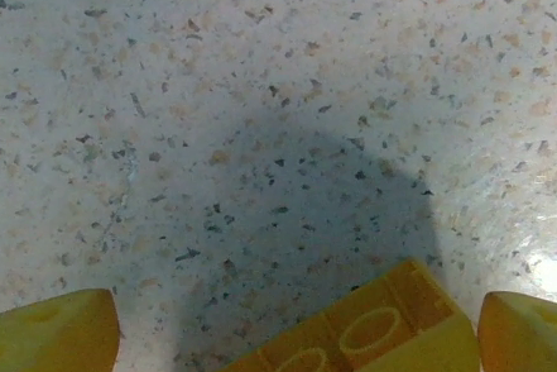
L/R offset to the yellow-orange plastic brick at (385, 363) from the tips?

Right by 0.015m.

